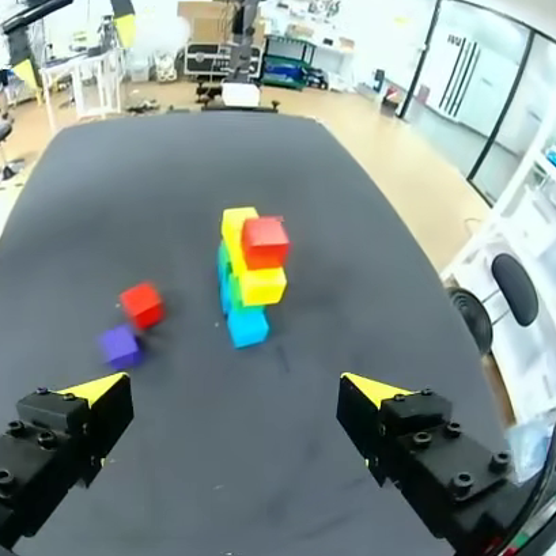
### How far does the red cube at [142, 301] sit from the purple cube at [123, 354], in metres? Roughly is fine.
Approx. 0.06 m.

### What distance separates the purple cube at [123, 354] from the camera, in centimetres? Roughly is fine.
Approx. 23 cm.

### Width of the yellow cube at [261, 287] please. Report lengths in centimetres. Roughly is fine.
Approx. 4 cm.

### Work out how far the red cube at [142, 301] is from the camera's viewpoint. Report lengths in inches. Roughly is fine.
Approx. 10 in.

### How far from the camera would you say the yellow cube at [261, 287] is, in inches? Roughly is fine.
Approx. 9 in.

